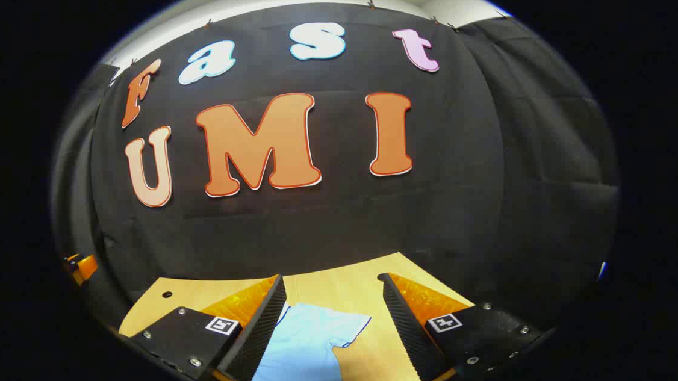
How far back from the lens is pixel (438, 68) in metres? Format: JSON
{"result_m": 0.624}
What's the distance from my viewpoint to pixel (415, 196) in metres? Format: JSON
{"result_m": 0.713}
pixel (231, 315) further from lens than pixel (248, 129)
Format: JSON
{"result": false}
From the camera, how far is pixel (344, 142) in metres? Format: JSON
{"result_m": 0.588}
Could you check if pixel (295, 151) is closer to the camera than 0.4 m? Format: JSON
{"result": false}
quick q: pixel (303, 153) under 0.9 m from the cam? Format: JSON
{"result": true}
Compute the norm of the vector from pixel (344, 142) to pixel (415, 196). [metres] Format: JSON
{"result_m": 0.364}
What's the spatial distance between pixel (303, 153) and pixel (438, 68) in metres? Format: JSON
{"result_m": 0.759}
